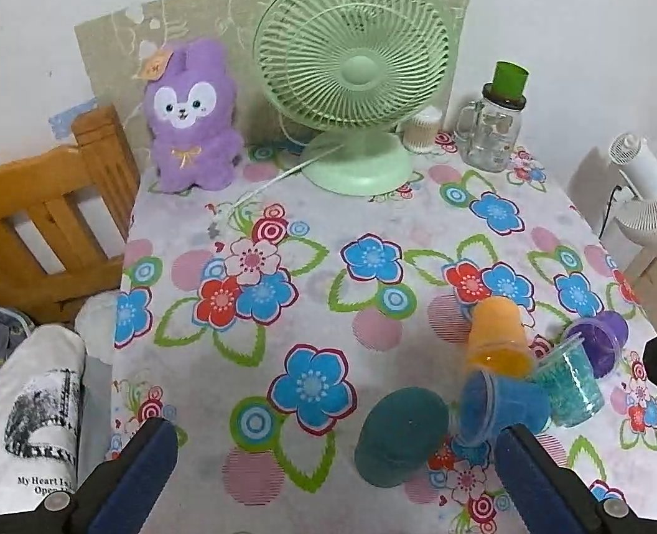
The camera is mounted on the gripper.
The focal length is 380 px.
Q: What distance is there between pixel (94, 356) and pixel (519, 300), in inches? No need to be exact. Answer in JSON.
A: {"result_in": 26}
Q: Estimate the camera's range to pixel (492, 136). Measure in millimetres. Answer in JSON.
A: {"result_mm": 547}
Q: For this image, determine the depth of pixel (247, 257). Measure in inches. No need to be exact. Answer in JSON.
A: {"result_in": 18}
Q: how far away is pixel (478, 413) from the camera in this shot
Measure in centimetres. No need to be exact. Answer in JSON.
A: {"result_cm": 31}
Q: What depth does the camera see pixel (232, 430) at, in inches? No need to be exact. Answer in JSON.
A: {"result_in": 13}
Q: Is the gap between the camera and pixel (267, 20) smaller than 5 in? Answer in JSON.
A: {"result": false}
